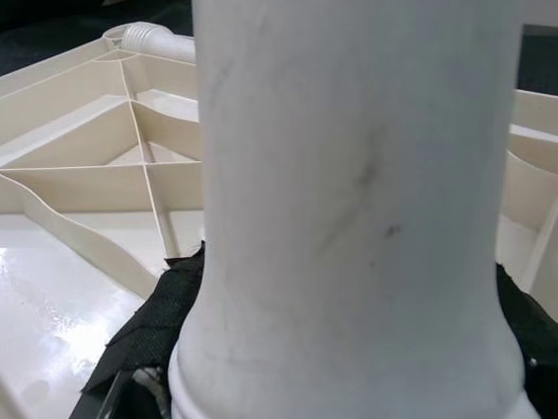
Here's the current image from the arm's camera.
Report the point-to-point distance between pixel (x=155, y=311) and pixel (x=202, y=345).
[A] 5.7 inches
[B] 1.2 inches
[C] 2.7 inches
[D] 0.6 inches
D

depth of pixel (x=155, y=311)
[A] 4.0 inches
[B] 2.8 inches
B

I'd like to know the distance between pixel (x=113, y=342) and pixel (x=517, y=323).
[A] 1.6 inches
[B] 2.6 inches
B

Under 3 inches from the camera, pixel (x=5, y=291)?
[A] No
[B] Yes
A

camera to pixel (x=48, y=299) distance pls
[A] 6.8 inches
[B] 3.3 inches
[C] 1.6 inches
A

How far away does pixel (x=202, y=345) sit from the point where this was shot?
[A] 4.8 inches
[B] 2.3 inches
B

